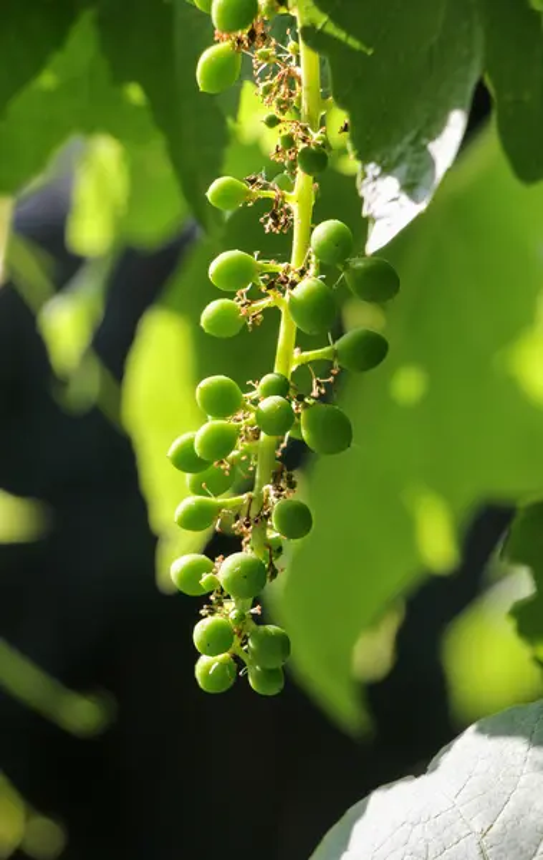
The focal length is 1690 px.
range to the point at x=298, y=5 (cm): 28
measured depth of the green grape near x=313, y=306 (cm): 26
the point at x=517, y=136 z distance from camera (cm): 32
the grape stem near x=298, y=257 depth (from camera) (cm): 28
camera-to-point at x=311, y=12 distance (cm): 28
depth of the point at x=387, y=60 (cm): 29
